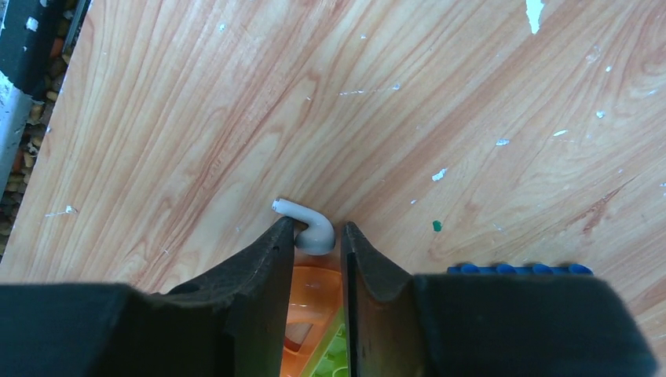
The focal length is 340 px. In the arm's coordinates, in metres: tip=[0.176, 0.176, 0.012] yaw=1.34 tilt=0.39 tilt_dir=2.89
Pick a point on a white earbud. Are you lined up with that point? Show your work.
White earbud: at (315, 239)
Where the gripper would land: (316, 227)
Error right in the picture ≈ -0.001 m
Error up in the picture ≈ -0.005 m
Picture right, in the arm's axes = (cos(yaw), sin(yaw)) = (cos(1.34), sin(1.34)) = (0.229, 0.973)
Picture up, in the arm's axes = (-sin(yaw), cos(yaw)) = (-0.973, 0.229)
Move = error right * picture right + error up * picture up = -0.001 * (0.229, 0.973) + (-0.005) * (-0.973, 0.229) = (0.005, -0.002) m
Goal = tip + move = (0.176, 0.176) + (0.005, -0.002) = (0.181, 0.174) m
Distance to move = sqrt(0.005^2 + (-0.002)^2) = 0.005 m
Lined up (within 0.02 m)? 0.005 < 0.02, so yes
